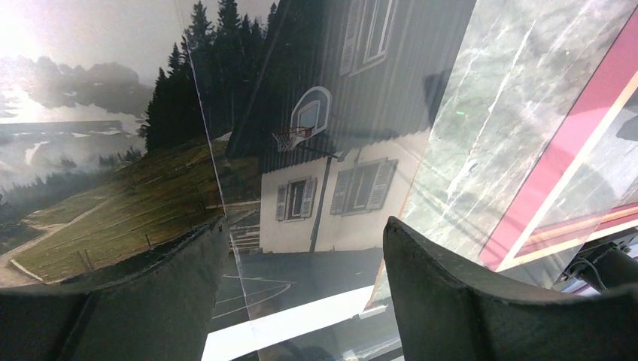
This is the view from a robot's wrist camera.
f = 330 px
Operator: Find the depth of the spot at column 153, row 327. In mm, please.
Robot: roughly 81 mm
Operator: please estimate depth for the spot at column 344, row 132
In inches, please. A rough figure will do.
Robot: roughly 6 in
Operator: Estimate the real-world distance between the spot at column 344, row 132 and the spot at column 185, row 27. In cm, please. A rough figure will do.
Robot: roughly 8 cm
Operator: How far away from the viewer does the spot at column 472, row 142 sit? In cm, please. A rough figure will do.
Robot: roughly 20 cm
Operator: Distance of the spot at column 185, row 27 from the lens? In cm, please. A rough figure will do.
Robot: roughly 10 cm
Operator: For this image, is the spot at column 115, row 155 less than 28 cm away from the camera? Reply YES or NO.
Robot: YES
